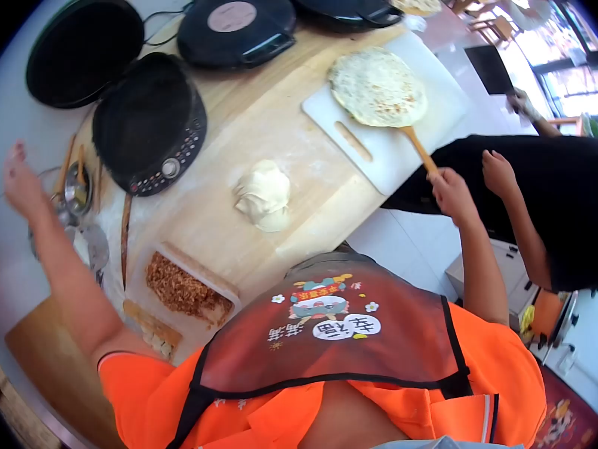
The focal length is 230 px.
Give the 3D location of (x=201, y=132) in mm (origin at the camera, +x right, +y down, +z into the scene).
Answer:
(-200, -189, 411)

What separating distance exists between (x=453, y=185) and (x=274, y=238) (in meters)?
0.403

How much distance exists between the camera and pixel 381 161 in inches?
19.20

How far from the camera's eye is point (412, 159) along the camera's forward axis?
48.1 centimetres

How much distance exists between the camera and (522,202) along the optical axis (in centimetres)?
32.9

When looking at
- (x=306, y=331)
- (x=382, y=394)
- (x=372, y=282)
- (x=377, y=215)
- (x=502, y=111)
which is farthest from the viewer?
(x=377, y=215)

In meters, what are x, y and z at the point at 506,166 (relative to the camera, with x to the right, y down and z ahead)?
(0.477, -0.142, 0.355)

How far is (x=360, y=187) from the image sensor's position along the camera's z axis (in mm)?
509

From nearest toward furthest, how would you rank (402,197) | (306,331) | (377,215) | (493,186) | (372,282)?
(306,331), (372,282), (493,186), (402,197), (377,215)

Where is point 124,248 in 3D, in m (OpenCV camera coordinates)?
(-0.468, 0.057, 0.481)

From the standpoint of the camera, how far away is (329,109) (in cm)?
47.2

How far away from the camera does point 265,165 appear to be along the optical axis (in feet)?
1.612

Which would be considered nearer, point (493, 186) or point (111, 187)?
point (493, 186)

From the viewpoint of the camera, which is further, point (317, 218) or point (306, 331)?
point (317, 218)

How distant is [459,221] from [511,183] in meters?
0.191

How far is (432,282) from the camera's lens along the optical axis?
134.6cm

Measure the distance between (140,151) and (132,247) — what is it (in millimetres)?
247

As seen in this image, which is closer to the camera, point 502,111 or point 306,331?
point 306,331

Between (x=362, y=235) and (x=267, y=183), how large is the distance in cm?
101.7

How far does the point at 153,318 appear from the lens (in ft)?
1.609

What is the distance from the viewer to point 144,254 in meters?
0.470

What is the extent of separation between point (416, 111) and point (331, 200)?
0.301 metres

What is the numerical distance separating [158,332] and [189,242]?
287 millimetres
